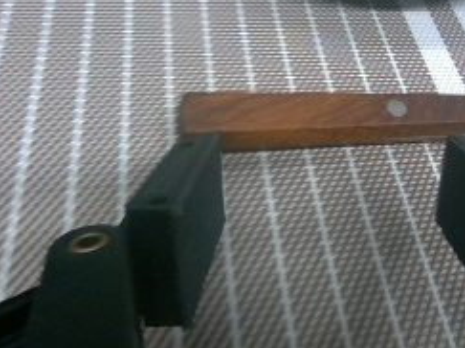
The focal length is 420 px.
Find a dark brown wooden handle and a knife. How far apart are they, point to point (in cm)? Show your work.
Dark brown wooden handle: at (263, 121), depth ≈ 11.4 cm
Knife: at (301, 119), depth ≈ 11.7 cm
Difference in the image plane ≈ 1.1 cm
Depth difference = 11.7 - 11.4 = 0.3 cm
Total distance = √(difference in the image plane² + depth difference²) = √(1.1² + 0.3²) = 1.1 cm
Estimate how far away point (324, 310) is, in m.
0.099
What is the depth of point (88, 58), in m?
0.129
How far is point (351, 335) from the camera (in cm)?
9.7
